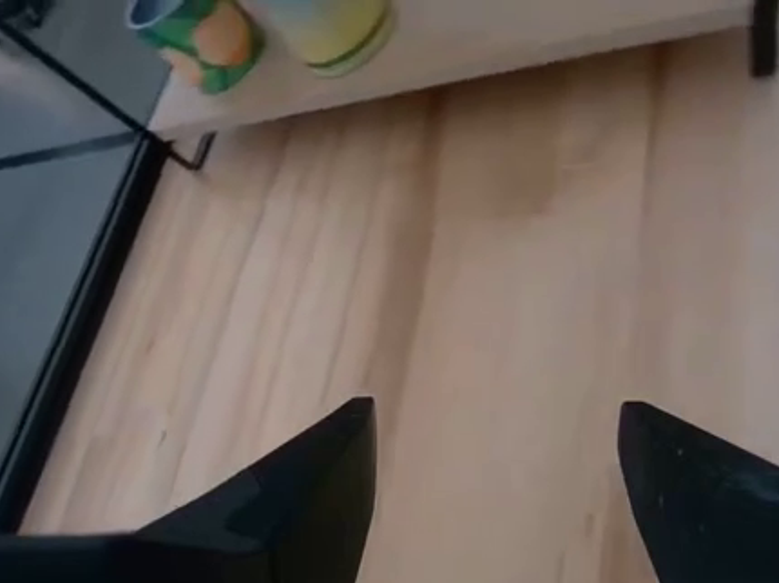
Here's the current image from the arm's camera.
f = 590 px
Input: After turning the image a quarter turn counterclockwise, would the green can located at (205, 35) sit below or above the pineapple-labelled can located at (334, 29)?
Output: Below.
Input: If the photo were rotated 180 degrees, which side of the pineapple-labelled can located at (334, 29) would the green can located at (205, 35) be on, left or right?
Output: Right.
